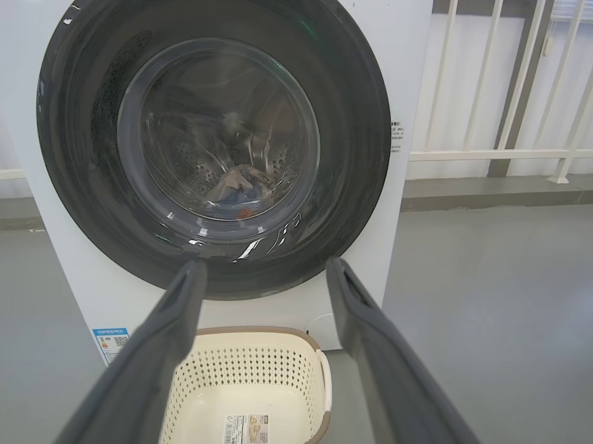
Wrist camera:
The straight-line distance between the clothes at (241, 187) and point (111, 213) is 195 mm.
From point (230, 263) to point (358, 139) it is 262 mm.
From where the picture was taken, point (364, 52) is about 352 mm away.
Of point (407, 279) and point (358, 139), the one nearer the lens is point (358, 139).
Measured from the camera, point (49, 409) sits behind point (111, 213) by 109 mm.
